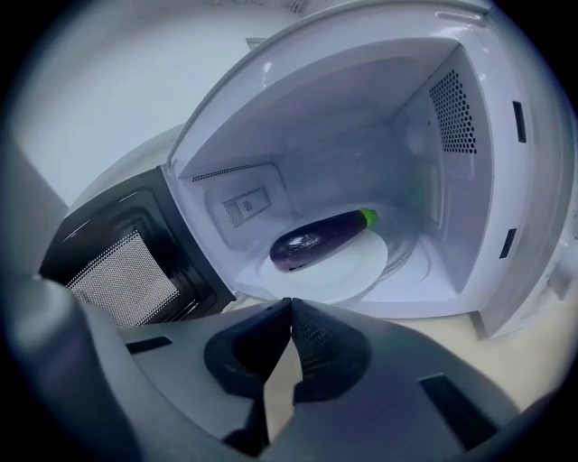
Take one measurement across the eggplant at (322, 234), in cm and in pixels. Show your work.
True span ≈ 5.0 cm
Edges: (316, 221), (331, 255)
Span in the image = √((331 - 316)² + (255 - 221)²) = 37 px
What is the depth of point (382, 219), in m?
0.218
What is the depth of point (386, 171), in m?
0.246
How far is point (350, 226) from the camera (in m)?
0.172
